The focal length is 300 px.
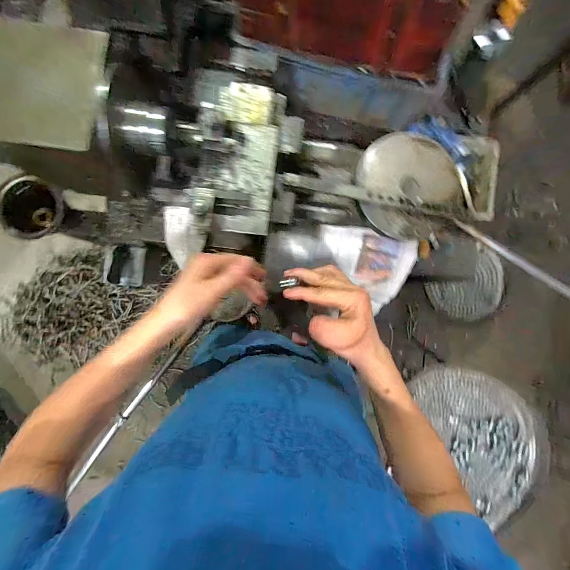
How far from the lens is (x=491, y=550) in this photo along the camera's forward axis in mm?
272

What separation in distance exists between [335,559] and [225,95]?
60.3 centimetres

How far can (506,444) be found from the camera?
70.6 cm

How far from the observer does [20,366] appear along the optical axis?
1315 millimetres

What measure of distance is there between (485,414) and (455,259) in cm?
82.1

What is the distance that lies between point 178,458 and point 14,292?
1448mm

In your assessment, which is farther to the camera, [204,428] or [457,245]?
[457,245]

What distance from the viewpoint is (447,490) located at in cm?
33.7

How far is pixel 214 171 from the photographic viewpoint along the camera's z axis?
473 mm

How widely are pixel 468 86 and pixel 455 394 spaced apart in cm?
72.0

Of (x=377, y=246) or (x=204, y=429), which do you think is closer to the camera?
(x=204, y=429)

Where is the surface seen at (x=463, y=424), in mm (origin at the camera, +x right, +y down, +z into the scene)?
(431, 336, 717)

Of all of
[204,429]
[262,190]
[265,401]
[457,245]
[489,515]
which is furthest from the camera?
[457,245]

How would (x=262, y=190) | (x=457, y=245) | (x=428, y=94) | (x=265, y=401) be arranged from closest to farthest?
(x=265, y=401) < (x=262, y=190) < (x=428, y=94) < (x=457, y=245)

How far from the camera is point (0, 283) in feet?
3.94

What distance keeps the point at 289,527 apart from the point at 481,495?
29.33 inches

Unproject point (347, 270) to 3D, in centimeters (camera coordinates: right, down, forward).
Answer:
(14.1, -3.3, 66.4)

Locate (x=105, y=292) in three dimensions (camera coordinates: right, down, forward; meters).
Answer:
(-0.738, 0.031, 1.237)

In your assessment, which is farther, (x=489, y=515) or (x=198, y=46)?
(x=489, y=515)

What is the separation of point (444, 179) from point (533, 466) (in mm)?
715

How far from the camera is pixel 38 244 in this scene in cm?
122.5

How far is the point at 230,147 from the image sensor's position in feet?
1.51

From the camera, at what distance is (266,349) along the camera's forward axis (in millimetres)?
505
